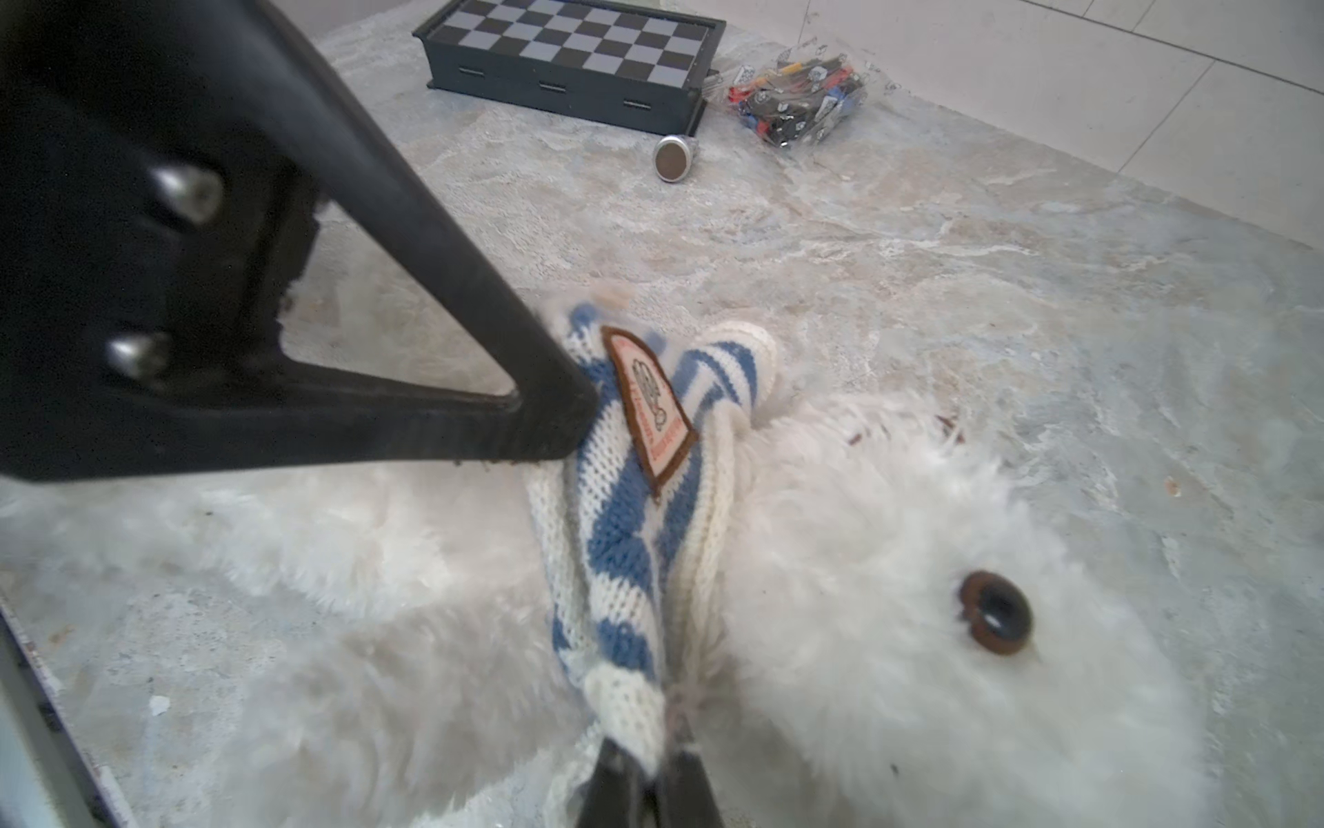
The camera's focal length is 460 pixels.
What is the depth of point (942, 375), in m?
0.283
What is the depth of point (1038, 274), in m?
0.331
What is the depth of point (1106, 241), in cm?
35.4
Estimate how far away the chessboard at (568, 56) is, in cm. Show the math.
Actual span ≈ 24.6 cm
Edge pixels: (416, 30), (702, 79)
Span in pixels = sqrt((702 - 416)^2 + (79 - 30)^2) = 290 px
Distance from the camera = focal length * actual span / span in pixels = 460 * 24.6 / 290 = 39.0 cm
